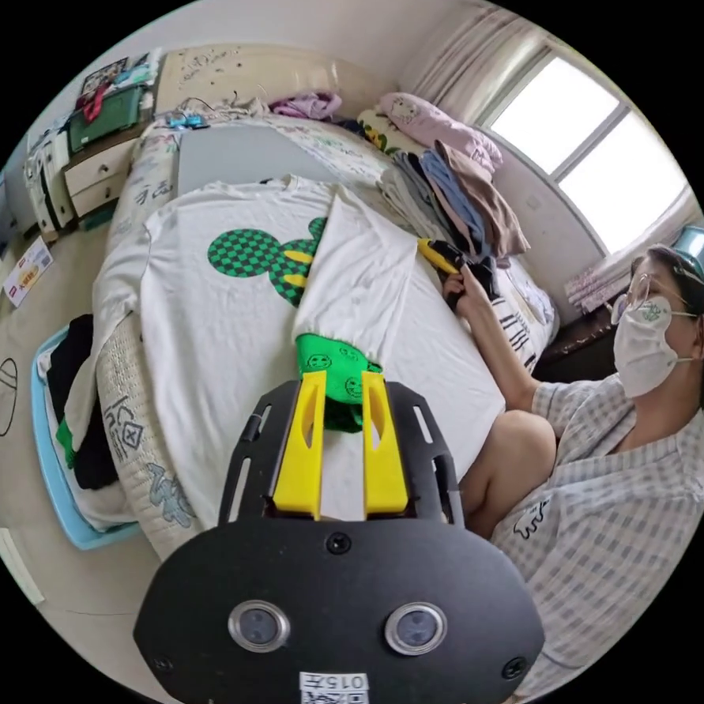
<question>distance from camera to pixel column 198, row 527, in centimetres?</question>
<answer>15.3 cm</answer>
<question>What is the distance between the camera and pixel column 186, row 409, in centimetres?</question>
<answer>20.4 cm</answer>
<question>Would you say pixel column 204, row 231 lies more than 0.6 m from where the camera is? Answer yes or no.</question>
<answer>No</answer>
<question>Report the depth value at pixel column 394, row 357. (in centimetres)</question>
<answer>34.5 cm</answer>
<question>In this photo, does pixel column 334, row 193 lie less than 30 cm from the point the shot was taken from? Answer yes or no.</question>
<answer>No</answer>
